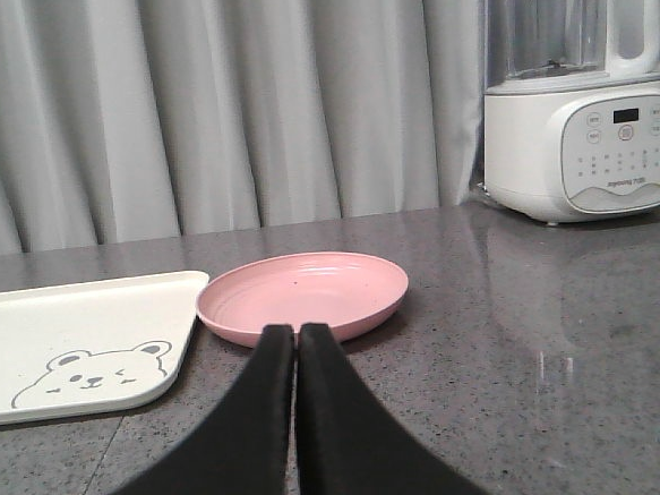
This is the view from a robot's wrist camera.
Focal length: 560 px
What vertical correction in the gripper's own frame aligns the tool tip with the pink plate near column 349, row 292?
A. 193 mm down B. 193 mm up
A. 193 mm down

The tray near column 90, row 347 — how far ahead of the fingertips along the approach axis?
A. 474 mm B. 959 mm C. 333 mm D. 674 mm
C. 333 mm

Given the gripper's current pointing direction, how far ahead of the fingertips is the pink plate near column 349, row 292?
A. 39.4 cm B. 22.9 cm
A. 39.4 cm

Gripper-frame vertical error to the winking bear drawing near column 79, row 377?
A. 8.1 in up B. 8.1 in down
B. 8.1 in down

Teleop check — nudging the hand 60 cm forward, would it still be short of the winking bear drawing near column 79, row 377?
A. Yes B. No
B. No

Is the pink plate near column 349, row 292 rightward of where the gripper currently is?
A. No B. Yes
B. Yes

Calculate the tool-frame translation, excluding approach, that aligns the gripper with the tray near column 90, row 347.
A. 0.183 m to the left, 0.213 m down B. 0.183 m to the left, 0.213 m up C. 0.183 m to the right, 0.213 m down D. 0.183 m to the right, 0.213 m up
A. 0.183 m to the left, 0.213 m down

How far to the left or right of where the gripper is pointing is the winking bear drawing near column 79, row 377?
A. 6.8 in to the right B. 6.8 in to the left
B. 6.8 in to the left

